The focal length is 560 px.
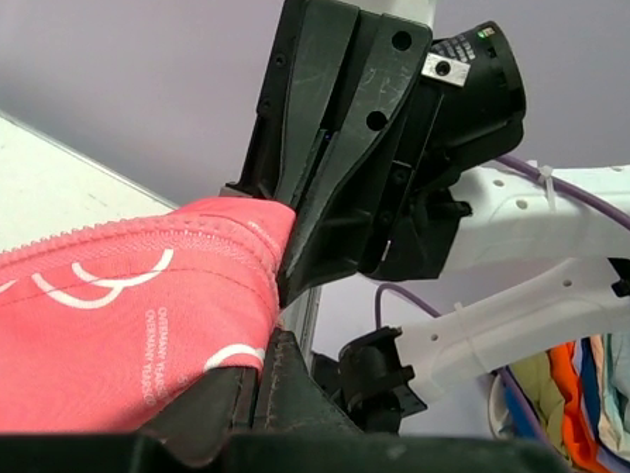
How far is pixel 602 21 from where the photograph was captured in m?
0.618

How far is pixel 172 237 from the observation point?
15.2 centimetres

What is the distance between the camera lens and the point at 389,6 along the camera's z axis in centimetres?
23.4

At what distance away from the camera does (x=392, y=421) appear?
50.0cm

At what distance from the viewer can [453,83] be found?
236 millimetres

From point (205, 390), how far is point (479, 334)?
1.378ft

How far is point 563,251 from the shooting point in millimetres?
386

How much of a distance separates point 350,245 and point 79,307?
11.7 cm

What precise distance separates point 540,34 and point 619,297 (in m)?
0.335

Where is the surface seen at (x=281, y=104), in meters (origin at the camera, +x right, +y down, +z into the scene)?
(-0.013, -0.051, 0.221)

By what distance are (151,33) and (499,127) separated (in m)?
0.495

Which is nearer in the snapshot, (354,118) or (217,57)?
(354,118)

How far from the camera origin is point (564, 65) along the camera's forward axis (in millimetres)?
645

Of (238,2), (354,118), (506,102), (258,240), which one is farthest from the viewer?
(238,2)

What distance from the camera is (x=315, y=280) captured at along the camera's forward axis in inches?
8.07

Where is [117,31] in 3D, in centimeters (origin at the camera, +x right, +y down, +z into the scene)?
(-23.5, -24.3, 66.3)

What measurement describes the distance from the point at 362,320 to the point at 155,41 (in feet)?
1.463

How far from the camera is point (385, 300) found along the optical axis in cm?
83.2

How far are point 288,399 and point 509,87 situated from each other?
9.70 inches

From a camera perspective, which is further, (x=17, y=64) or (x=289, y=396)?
(x=17, y=64)

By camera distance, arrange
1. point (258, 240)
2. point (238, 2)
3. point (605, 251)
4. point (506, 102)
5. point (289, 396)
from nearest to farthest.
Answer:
point (289, 396) < point (258, 240) < point (506, 102) < point (605, 251) < point (238, 2)

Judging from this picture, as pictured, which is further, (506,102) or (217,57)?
(217,57)

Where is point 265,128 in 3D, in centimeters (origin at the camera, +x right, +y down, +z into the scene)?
(-2.1, -4.4, 23.4)
